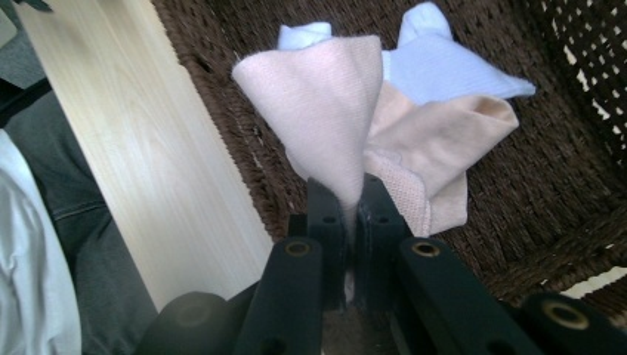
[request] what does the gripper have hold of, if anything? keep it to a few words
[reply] a pale pink sock or cloth
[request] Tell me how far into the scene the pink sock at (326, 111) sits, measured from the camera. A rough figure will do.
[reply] 0.09 metres
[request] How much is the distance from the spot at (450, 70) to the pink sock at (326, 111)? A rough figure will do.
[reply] 0.19 metres
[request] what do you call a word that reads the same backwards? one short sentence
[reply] A word that reads the same backwards is called a palindrome.
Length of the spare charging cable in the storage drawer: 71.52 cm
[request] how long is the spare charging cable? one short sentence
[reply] The spare charging cable is 71.52 cm long.
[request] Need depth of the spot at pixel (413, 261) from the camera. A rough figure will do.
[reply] 0.07 metres
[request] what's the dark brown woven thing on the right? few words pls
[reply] a woven basket
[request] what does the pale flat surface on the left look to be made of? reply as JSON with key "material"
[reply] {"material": "light wood or wood laminate"}
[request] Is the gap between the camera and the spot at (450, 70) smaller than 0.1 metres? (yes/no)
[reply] no
